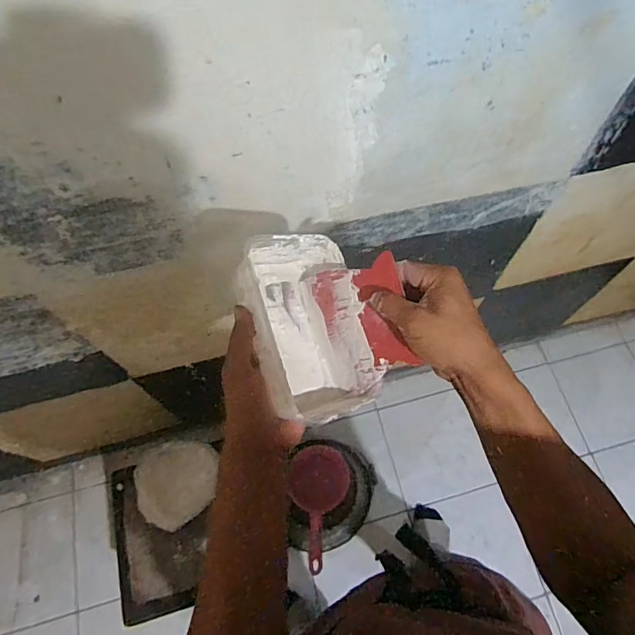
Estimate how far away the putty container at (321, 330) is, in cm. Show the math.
Edge pixels: (276, 234), (340, 417)
Real size ≈ 18.2 cm
Size in the image = sqrt((340 - 276)^2 + (417 - 234)^2) = 194 px
Focal length ≈ 480 px
Distance = focal length * real size / size in the image = 480 * 18.2 / 194 = 45.0 cm
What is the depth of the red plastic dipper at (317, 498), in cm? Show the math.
Edge pixels: (317, 443), (317, 574)
Real size ≈ 28.7 cm
Size in the image = 574 - 443 = 131 px
Distance = focal length * real size / size in the image = 480 * 28.7 / 131 = 105.2 cm
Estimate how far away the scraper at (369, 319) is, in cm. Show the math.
Edge pixels: (380, 253), (415, 367)
Real size ≈ 11.3 cm
Size in the image = sqrt((415 - 380)^2 + (367 - 253)^2) = 119 px
Distance = focal length * real size / size in the image = 480 * 11.3 / 119 = 45.6 cm
